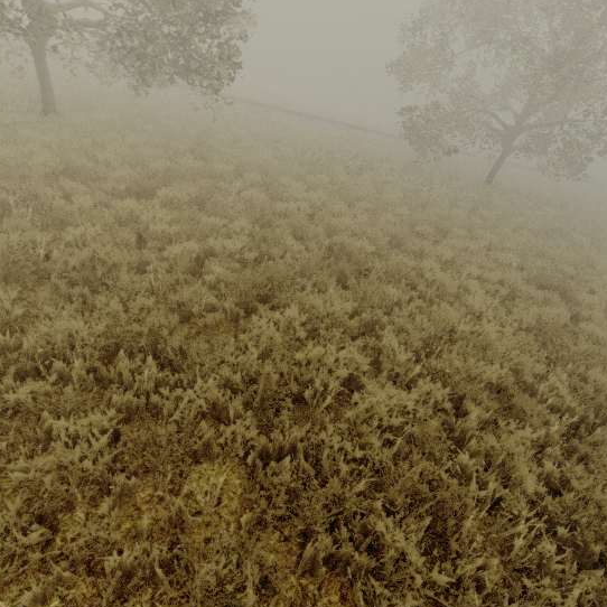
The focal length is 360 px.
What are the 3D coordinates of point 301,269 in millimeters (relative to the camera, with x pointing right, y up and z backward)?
(-40, 663, -6746)

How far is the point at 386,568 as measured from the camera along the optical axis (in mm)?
3137

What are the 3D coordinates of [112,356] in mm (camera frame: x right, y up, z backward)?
(-2347, -640, -4390)

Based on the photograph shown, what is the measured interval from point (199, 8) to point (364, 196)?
24.6 ft

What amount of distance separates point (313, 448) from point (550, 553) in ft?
7.55

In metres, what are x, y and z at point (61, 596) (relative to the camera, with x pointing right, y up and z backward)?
(-1.68, -2.01, -2.57)

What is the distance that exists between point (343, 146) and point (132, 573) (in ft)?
72.2

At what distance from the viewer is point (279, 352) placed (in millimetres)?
4568

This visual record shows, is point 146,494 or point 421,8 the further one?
point 421,8

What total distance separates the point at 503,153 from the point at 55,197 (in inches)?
872

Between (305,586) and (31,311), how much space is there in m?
4.51

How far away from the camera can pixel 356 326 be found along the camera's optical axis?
5.88 m

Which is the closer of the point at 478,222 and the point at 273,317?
the point at 273,317

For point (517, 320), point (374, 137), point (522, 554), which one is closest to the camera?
point (522, 554)

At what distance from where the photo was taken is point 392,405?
13.4 feet

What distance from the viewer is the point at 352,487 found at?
351cm

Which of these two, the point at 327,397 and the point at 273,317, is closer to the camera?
the point at 327,397

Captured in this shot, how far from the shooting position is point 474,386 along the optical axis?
4912 millimetres

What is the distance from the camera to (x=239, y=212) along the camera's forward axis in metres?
8.91

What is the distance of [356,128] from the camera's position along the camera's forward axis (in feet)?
104

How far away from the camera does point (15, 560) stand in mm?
2421

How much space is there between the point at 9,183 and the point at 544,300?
1152 centimetres

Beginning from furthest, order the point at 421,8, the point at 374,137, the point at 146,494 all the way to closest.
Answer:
the point at 374,137, the point at 421,8, the point at 146,494
